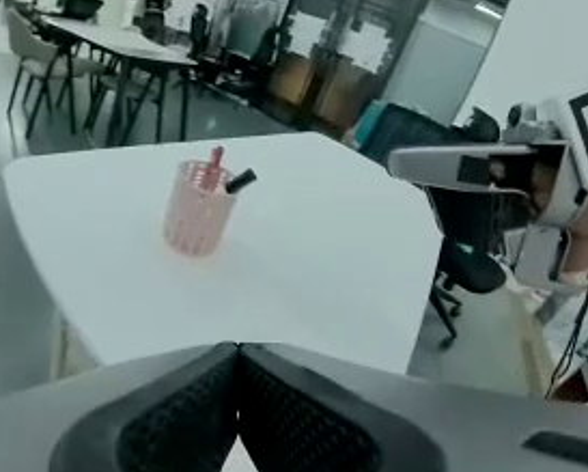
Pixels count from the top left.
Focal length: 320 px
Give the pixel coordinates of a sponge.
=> I'd need a view that shows the sponge, and this one doesn't.
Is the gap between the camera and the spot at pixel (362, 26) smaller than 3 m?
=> nope
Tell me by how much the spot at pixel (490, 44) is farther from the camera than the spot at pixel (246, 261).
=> 2.51 m
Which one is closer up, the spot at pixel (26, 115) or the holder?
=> the holder
